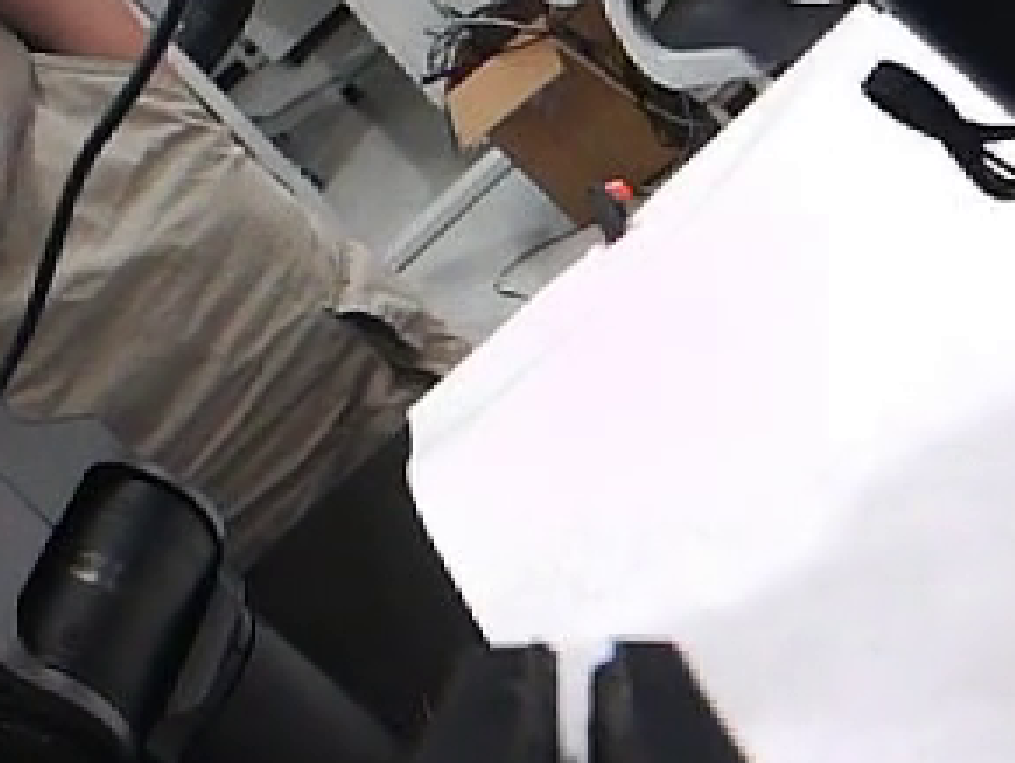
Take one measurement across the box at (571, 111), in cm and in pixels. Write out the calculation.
Physical size ≈ 20.3 cm
Edge pixels: (529, 172), (601, 69)
Size in the image = sqrt((601 - 529)^2 + (172 - 69)^2) = 126 px
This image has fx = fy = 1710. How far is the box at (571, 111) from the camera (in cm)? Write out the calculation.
Distance from the camera = focal length * physical size / size in the image = 1710 * 20.3 / 126 = 275.5 cm
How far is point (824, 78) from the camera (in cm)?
74.5
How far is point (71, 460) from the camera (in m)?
0.49
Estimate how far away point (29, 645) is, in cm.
46.5
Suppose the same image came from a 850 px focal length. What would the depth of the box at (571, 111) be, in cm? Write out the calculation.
Distance from the camera = focal length * physical size / size in the image = 850 * 20.3 / 126 = 136.9 cm
